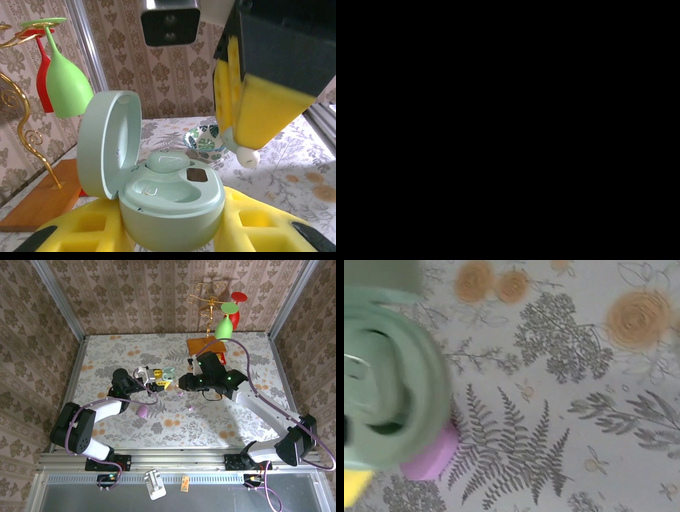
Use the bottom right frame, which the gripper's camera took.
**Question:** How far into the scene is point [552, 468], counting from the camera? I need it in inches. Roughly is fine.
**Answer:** roughly 13 in

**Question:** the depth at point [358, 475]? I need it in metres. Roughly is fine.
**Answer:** roughly 0.11 m

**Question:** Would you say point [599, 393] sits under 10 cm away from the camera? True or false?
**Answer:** false

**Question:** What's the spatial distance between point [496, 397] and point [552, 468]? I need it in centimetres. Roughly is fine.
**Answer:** roughly 7 cm

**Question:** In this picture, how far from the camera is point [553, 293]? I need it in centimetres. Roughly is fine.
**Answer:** roughly 34 cm

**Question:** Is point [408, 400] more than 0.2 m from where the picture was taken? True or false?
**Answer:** false

